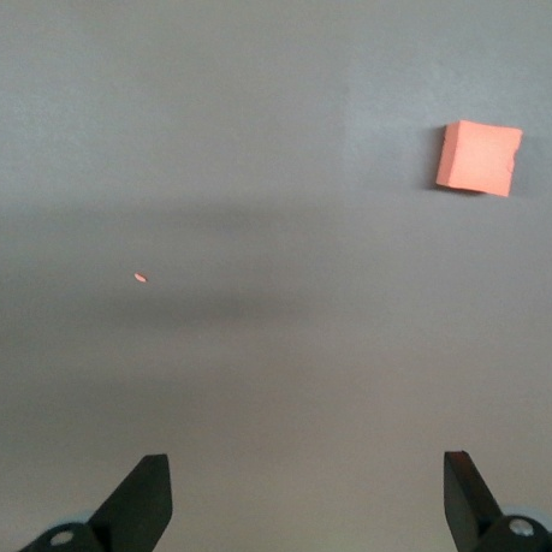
From where the picture was taken, the orange block is about 0.45 m away.
The orange block is approximately 0.07 m in width.
